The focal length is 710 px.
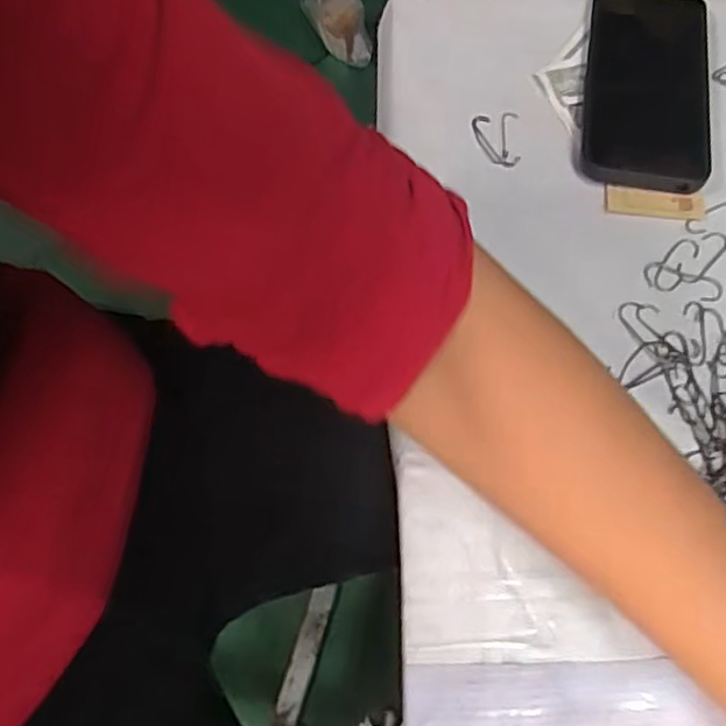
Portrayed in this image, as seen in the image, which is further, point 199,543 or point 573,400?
point 199,543

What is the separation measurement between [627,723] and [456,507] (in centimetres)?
11.9

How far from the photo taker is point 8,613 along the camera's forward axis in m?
0.323

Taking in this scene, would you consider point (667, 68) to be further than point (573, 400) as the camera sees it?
Yes

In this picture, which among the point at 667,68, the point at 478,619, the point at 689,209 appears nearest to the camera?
the point at 478,619

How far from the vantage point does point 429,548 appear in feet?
1.170

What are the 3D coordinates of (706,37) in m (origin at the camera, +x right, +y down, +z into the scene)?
(0.251, -0.238, 0.467)

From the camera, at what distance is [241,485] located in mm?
511

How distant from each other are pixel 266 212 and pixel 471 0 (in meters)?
0.397

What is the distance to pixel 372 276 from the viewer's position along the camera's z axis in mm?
209

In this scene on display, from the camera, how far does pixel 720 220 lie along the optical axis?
0.403 meters

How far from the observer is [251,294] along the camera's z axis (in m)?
0.211

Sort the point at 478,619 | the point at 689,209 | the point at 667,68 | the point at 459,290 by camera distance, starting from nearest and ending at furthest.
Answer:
the point at 459,290 < the point at 478,619 < the point at 689,209 < the point at 667,68

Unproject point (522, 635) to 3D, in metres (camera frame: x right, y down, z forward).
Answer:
(0.077, 0.124, 0.334)

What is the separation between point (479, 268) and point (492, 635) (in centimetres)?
18.5

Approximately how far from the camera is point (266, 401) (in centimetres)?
50.0

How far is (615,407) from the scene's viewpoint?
239mm

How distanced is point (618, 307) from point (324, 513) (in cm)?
24.7

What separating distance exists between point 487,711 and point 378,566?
0.620ft

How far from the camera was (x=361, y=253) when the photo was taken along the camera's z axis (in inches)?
8.13

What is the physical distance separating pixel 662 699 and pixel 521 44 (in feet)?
1.324

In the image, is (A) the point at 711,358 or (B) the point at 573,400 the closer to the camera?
(B) the point at 573,400

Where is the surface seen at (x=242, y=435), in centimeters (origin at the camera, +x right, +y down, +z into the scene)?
(-7.5, 4.5, 50.5)
